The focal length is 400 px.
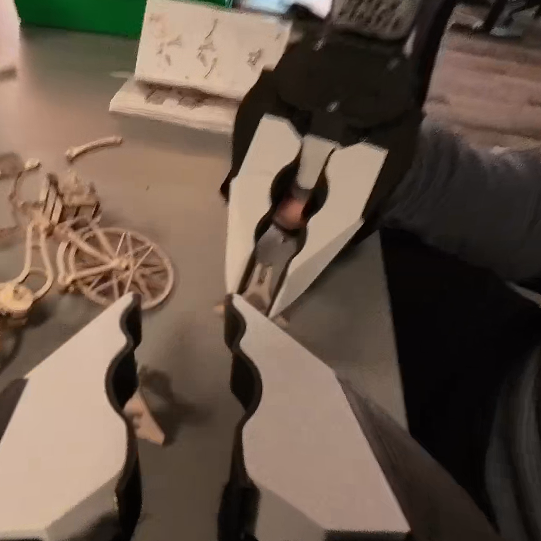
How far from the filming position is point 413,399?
1.200 feet

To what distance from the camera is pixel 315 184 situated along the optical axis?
25.9cm

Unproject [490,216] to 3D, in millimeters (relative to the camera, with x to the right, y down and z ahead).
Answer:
(163, -35, 367)

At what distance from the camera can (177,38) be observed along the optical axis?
489 millimetres

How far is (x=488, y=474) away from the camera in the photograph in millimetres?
274

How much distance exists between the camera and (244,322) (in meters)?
0.12

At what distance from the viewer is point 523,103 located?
300.3 cm

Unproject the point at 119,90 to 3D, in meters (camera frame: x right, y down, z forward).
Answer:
(-0.162, -0.183, 0.434)

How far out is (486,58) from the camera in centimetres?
359.9

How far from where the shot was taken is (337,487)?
68 mm

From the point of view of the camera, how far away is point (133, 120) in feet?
1.36

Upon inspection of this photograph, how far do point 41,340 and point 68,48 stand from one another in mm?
466

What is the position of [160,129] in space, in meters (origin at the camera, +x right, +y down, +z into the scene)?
(-0.113, -0.135, 0.413)
